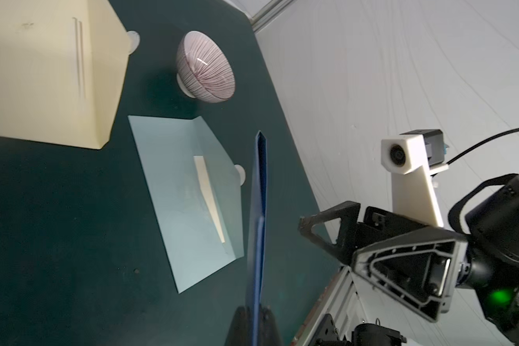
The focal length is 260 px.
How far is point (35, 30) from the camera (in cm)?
32.2
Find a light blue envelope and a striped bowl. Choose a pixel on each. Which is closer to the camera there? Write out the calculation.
Light blue envelope: at (171, 140), depth ≈ 44.0 cm
Striped bowl: at (205, 69), depth ≈ 51.5 cm
Compare the depths: 44.0 < 51.5
Answer: light blue envelope
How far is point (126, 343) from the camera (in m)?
0.298
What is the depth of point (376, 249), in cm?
21.1
